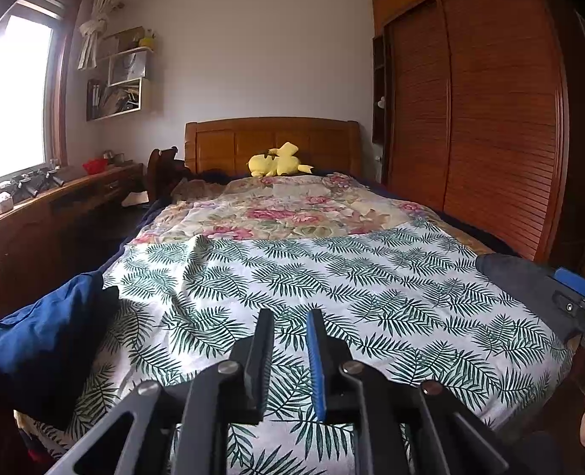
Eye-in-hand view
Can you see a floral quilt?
yes
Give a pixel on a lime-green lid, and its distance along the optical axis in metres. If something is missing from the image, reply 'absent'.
absent
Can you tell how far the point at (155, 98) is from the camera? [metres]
1.79 m
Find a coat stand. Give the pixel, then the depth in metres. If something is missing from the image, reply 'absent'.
absent
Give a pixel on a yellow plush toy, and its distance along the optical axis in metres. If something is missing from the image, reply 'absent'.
(278, 165), 1.90 m
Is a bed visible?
yes
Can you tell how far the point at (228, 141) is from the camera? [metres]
1.97 m
